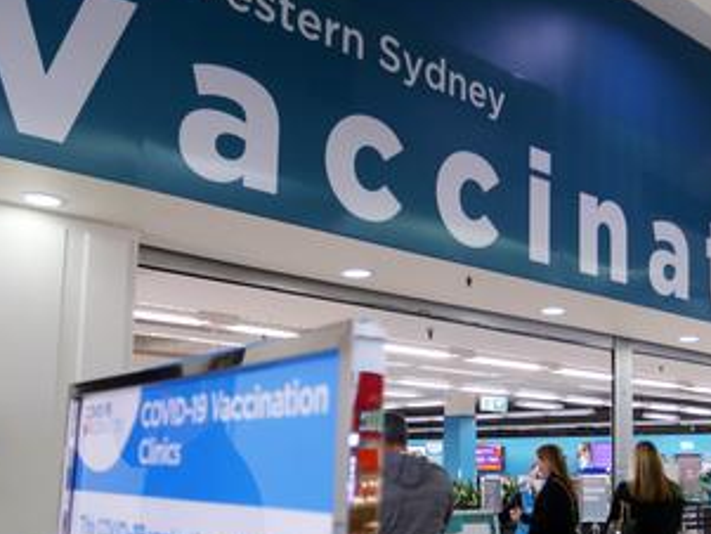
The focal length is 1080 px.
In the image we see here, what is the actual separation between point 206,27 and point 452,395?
14354mm

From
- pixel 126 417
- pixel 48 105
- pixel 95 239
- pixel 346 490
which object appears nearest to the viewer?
pixel 346 490

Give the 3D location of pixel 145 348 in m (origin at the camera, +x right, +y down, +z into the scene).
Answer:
(-1.68, 0.65, 8.69)

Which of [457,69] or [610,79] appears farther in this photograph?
[610,79]

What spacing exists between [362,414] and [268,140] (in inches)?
155

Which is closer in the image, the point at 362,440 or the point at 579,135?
the point at 362,440

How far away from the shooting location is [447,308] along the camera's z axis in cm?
745

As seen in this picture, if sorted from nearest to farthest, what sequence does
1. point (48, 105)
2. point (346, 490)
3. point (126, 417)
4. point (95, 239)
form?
point (346, 490)
point (126, 417)
point (48, 105)
point (95, 239)

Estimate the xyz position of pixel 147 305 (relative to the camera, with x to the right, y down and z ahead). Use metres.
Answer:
(-1.32, 0.25, 6.93)

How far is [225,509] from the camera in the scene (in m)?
1.32

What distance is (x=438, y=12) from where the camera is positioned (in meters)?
5.92

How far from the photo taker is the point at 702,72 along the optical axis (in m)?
8.06

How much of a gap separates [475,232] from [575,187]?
3.63 ft

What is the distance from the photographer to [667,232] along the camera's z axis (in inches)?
299

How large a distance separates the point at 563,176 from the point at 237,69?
8.69 feet

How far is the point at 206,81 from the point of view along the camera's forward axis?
4738 millimetres

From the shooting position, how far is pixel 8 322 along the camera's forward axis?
15.9 ft

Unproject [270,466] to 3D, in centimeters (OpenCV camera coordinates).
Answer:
(-10, 23, 123)

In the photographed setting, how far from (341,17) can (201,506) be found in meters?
4.29

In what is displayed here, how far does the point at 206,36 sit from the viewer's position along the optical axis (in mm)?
4765

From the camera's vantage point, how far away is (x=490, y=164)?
20.3 feet

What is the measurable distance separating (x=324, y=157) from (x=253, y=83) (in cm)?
53
